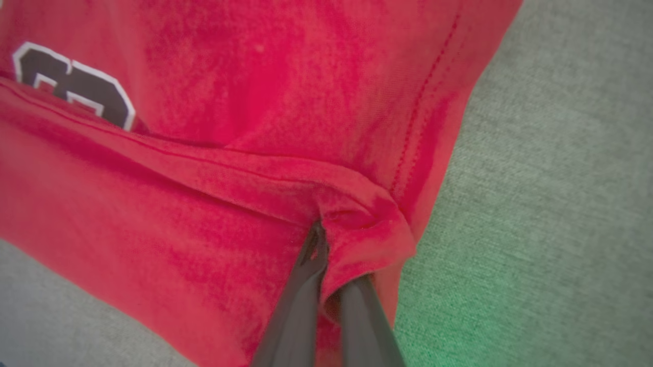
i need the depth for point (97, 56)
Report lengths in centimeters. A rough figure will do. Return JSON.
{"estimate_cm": 10}
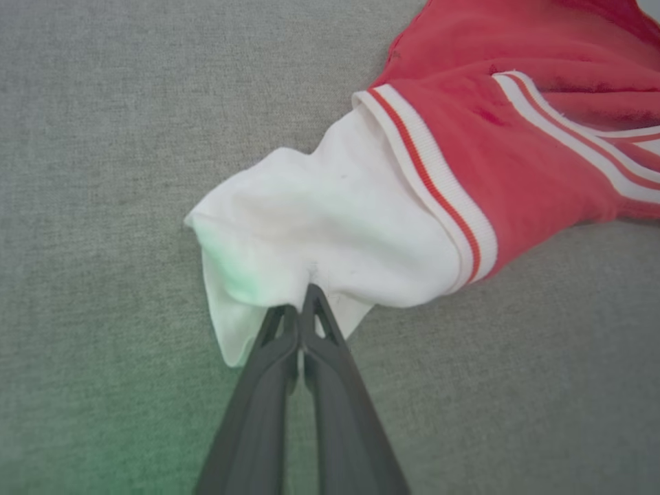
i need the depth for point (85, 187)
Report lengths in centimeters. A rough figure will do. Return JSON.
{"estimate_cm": 11}
